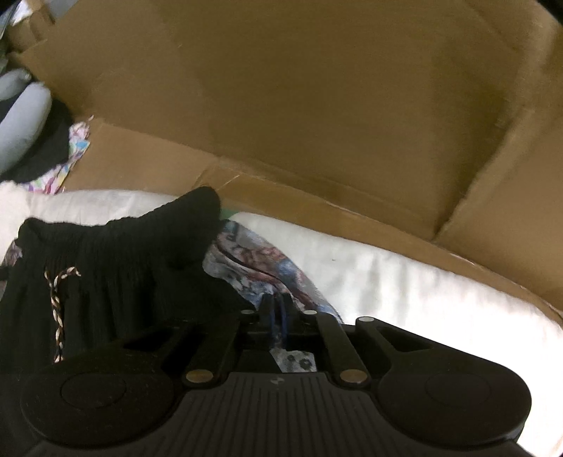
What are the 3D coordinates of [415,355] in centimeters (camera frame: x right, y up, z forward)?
(3.9, -3.5, 6.3)

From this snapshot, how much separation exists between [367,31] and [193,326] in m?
0.143

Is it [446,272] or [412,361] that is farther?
[446,272]

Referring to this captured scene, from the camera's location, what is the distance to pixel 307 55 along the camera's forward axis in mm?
115

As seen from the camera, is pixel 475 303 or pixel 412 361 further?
pixel 475 303

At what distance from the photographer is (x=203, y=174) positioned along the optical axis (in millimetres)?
258

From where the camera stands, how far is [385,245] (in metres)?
0.191

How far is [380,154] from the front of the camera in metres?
0.149

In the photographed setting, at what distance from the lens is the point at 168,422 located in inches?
1.57

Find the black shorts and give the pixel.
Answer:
[113, 267]

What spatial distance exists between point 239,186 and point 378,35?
0.184 m

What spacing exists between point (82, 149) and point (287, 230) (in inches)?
16.16

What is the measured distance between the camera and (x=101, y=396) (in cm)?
4.2

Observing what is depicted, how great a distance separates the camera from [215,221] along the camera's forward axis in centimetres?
17.3

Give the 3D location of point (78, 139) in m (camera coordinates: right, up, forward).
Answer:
(-0.367, 0.178, 0.343)

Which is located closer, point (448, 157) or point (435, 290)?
point (448, 157)

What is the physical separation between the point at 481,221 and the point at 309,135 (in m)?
0.132

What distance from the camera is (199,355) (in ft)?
0.221
